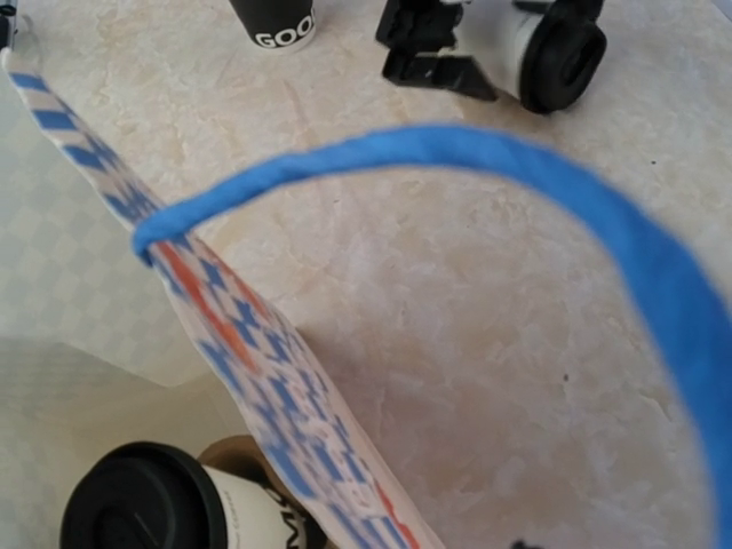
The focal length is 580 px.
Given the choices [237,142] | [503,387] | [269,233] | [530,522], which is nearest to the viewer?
[530,522]

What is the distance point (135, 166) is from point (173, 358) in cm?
25.4

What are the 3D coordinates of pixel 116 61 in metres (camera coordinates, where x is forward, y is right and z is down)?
(0.579, -0.263, -0.230)

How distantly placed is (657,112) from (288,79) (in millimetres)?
319

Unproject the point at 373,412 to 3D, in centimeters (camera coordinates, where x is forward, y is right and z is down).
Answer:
(37.1, 0.8, 8.9)

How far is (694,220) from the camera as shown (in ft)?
1.268

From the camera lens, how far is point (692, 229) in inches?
15.11

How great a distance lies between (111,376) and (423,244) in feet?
0.751

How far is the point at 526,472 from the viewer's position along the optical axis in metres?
0.337

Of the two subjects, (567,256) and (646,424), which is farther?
(567,256)

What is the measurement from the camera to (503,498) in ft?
1.094

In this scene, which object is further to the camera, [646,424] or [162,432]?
[162,432]

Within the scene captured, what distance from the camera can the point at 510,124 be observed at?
449 mm

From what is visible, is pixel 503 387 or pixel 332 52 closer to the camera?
pixel 503 387

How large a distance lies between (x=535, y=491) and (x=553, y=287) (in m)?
0.135

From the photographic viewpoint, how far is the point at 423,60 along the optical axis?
0.378 m

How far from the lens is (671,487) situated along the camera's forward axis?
31.6cm

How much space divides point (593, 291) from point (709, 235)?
3.95 inches

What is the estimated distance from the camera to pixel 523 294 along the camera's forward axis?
1.270 ft

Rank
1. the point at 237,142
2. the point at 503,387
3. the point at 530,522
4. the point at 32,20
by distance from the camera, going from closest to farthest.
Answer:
the point at 530,522
the point at 503,387
the point at 237,142
the point at 32,20

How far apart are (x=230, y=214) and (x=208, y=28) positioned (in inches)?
9.51

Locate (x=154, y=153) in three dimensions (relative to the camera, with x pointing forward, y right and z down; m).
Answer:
(0.505, -0.186, -0.109)

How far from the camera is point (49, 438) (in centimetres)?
30.1
